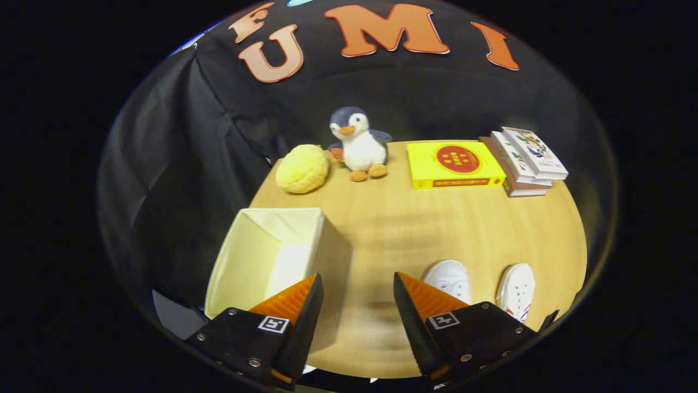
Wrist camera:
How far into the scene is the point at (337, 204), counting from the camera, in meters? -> 0.475 m
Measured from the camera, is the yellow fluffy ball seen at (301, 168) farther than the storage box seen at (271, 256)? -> yes
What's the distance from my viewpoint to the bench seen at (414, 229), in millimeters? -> 372 mm
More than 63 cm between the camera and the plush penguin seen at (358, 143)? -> no
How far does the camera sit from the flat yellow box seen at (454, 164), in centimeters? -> 41.7 cm
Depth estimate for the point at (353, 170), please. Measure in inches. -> 19.9 in
